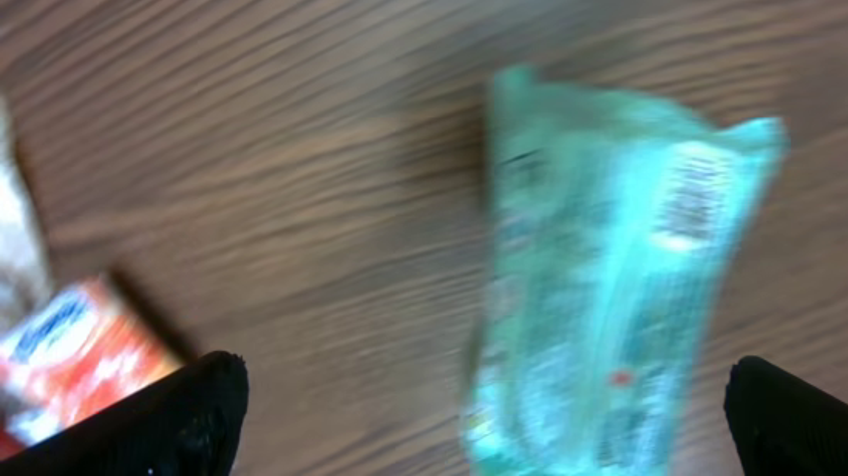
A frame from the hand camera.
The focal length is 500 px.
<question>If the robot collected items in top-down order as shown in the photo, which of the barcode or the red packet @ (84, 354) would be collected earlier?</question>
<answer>the barcode</answer>
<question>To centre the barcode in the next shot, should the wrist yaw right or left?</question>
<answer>right</answer>
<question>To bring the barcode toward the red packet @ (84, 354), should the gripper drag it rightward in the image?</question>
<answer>no</answer>
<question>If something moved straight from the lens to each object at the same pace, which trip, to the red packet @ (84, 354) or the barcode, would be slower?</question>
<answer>the red packet</answer>
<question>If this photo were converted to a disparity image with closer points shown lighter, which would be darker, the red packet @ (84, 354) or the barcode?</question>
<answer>the red packet</answer>
